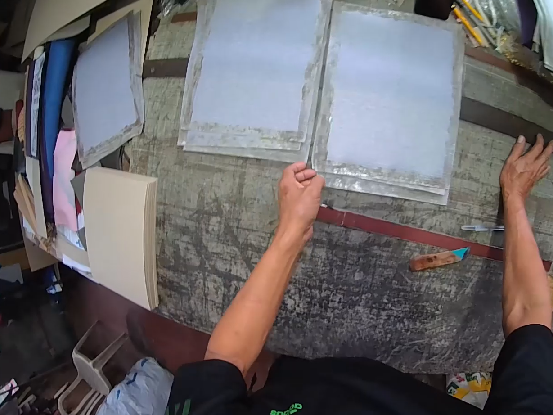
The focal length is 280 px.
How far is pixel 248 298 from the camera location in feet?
1.20

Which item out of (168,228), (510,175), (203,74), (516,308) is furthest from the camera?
(168,228)

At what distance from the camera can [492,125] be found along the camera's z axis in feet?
1.29

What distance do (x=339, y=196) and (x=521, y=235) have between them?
333 mm

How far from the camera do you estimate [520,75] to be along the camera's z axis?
0.35 meters

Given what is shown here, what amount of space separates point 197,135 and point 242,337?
1.240ft

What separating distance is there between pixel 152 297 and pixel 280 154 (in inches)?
17.85

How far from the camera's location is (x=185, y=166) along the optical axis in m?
0.55

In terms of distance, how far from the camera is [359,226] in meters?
0.49

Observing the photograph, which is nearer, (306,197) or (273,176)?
(306,197)

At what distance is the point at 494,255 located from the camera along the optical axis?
431mm

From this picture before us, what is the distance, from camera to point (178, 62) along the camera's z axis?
0.52m

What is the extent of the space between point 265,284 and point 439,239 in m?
0.34

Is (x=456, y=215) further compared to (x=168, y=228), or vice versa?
(x=168, y=228)

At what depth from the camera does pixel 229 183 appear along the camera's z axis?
0.53 m

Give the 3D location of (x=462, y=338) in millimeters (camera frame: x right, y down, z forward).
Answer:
(409, 305, 469)

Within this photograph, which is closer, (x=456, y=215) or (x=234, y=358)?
(x=234, y=358)

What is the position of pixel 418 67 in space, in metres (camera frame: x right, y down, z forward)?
(0.251, -0.257, 0.407)

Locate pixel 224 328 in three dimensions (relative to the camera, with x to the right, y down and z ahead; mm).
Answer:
(-78, 170, 364)

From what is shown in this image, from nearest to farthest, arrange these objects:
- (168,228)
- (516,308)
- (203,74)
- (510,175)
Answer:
(516,308) → (510,175) → (203,74) → (168,228)

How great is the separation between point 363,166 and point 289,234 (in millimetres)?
195

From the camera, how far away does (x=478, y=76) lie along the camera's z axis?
0.38 meters

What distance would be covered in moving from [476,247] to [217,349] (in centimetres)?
50.4
